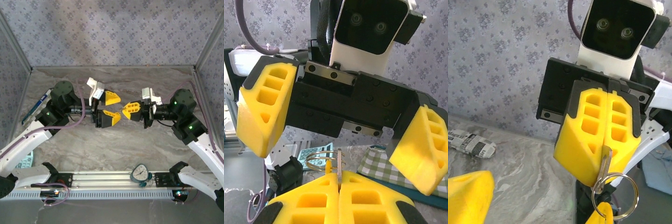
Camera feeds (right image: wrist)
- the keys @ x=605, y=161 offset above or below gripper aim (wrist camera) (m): up by 0.008
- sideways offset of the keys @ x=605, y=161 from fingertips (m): right by 0.011
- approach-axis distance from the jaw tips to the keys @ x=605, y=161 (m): 0.006
